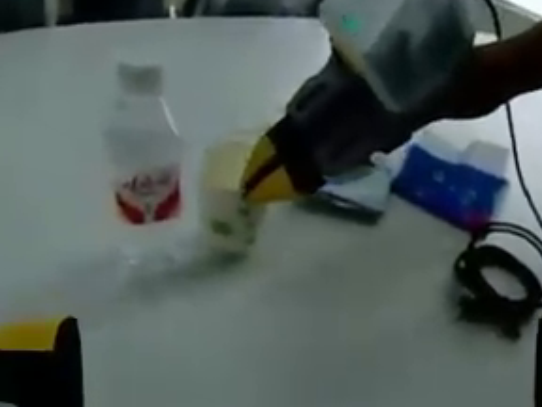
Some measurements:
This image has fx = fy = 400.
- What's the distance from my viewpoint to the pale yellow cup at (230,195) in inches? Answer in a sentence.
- The camera sees the pale yellow cup at (230,195) at a depth of 12.4 in.
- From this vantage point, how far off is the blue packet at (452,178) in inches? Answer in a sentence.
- The camera is separated from the blue packet at (452,178) by 17.4 in.
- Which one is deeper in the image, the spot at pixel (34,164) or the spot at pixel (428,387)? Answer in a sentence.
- Of the spot at pixel (428,387) and the spot at pixel (34,164), the camera is farther from the spot at pixel (34,164).
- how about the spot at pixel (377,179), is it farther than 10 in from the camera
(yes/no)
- yes
